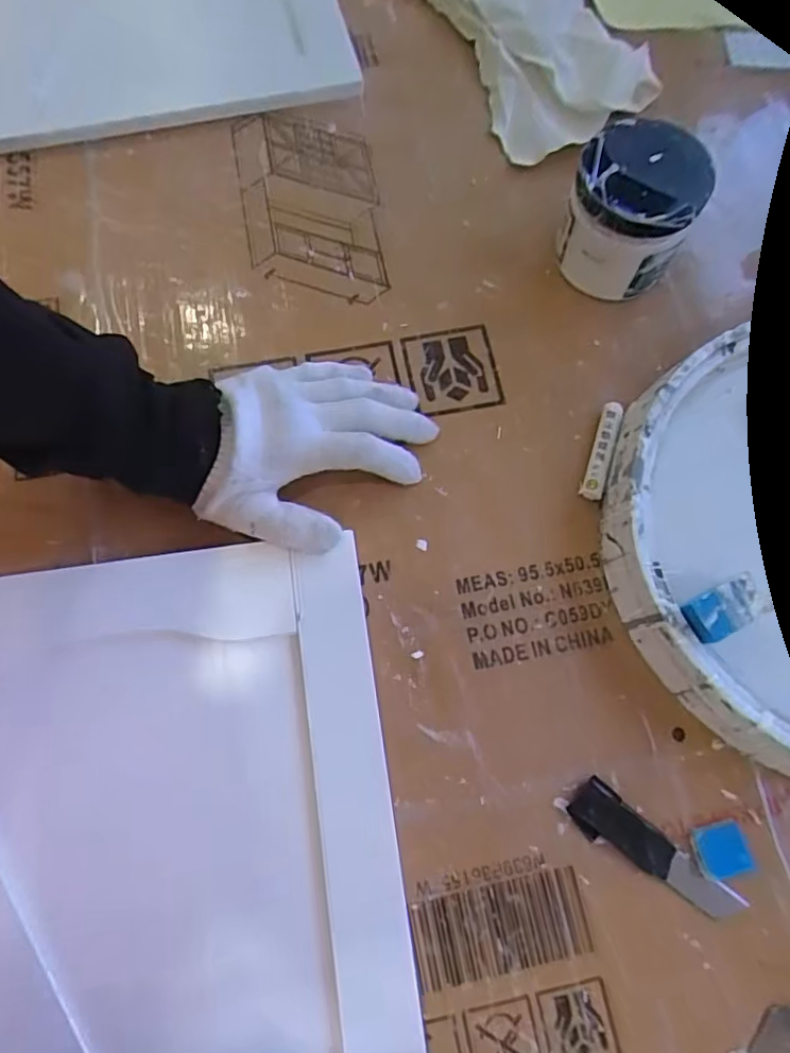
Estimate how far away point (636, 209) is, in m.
0.38
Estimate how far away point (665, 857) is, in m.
0.34
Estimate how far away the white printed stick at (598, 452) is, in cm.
40.3
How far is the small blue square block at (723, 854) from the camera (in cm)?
33.9
